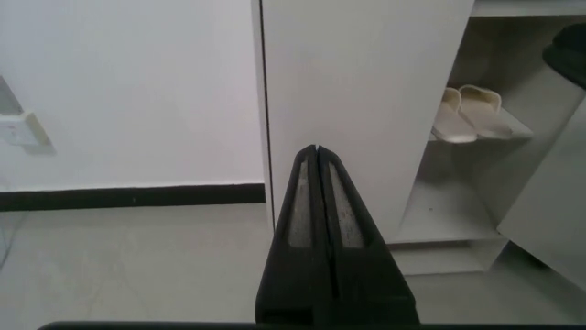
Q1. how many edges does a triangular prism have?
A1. a triangular prism has nine edges.

Q2. Estimate the camera's range to the beige slippers at column 472, row 112. (Unit: centimeters)
A2. 54.2 cm

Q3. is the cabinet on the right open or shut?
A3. it's open, so you can see the shelves inside.

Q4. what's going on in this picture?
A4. a dark gripper points towards a white cabinet with a pair of pale slippers on one of its shelves, next to a white wall and a light floor.

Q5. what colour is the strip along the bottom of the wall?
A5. the strip is black.

Q6. Hey, which is nearer the camera, point column 376, row 163 or point column 117, row 155?
A6. point column 376, row 163

